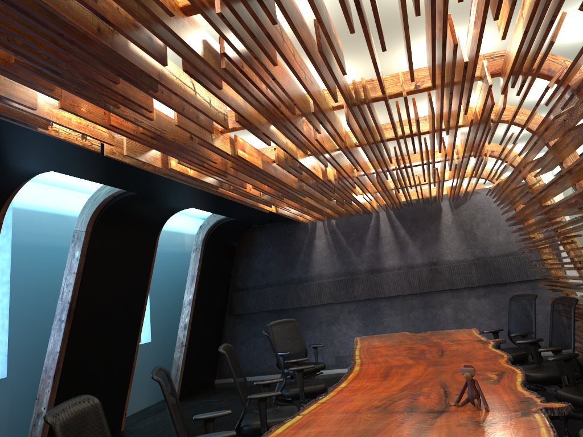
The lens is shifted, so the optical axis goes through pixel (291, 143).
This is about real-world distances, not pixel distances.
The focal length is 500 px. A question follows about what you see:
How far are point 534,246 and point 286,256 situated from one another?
4.97 m

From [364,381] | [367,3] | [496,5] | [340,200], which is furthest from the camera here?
[340,200]

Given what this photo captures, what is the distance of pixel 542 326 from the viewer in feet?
29.2

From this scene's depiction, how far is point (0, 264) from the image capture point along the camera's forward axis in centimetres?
651

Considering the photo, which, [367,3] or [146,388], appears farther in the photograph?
[146,388]

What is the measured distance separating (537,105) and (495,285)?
629cm

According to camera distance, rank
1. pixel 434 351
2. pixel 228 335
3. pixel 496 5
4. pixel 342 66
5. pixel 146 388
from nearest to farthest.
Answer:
pixel 496 5 < pixel 342 66 < pixel 434 351 < pixel 146 388 < pixel 228 335

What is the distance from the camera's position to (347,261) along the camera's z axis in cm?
1011

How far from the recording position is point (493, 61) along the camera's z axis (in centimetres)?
397

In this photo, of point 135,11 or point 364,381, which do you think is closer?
point 135,11

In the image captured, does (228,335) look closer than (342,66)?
No

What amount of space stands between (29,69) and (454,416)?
309cm

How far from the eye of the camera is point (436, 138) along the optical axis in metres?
5.48

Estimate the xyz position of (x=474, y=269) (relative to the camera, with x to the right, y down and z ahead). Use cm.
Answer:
(345, 237, 942)

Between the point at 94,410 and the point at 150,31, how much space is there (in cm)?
217

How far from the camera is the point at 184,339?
29.3 ft

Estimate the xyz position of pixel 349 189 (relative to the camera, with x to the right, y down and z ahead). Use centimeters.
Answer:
(83, 65, 707)

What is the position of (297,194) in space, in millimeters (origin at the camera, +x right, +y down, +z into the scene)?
(86, 741, 7216)

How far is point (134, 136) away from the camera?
3.79 meters

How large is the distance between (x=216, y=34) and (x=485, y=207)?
24.8 ft

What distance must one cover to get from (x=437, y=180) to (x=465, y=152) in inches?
78.6

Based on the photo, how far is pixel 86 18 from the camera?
2344mm

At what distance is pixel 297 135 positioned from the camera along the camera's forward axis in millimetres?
4374
